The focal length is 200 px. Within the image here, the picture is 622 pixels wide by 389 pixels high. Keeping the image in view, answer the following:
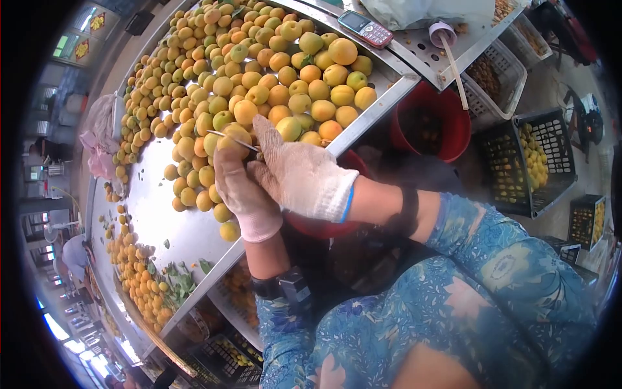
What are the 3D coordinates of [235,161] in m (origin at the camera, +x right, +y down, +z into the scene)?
(-0.102, -0.035, 0.214)

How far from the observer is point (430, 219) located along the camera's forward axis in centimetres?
21.0

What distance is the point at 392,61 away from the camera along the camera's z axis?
0.290 m

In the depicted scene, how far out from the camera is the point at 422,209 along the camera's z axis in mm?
213

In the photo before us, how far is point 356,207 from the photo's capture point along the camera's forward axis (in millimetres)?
214

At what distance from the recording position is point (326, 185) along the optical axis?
21.5 centimetres

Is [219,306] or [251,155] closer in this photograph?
[251,155]

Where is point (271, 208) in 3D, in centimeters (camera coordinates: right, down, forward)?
(-6.6, 2.1, 24.5)

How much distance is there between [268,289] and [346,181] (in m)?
0.180

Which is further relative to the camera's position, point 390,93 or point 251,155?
point 390,93

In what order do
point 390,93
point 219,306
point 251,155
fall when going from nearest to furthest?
point 251,155
point 390,93
point 219,306

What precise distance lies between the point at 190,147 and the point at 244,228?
10.07 inches

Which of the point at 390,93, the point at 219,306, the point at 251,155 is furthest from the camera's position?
the point at 219,306

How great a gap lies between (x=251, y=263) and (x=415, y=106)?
2.347ft

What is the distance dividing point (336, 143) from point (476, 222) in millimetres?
233

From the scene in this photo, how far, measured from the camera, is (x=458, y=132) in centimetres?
51.0

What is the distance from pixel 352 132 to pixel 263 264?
23.5cm

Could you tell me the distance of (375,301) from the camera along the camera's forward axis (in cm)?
25.0

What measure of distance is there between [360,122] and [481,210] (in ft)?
0.732

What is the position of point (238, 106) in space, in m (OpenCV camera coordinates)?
(-0.148, -0.147, 0.303)

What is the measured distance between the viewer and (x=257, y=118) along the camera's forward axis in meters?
0.236

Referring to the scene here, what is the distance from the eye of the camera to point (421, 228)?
21.7cm

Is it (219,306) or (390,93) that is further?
(219,306)
